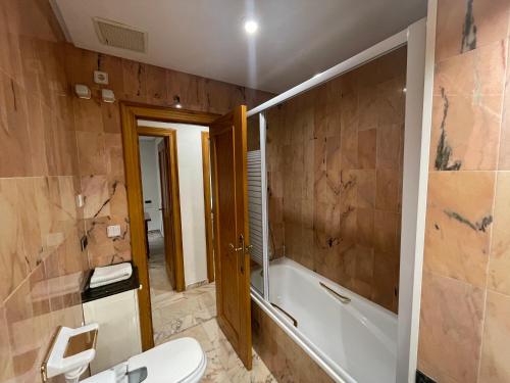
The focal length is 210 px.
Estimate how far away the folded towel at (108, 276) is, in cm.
152.1
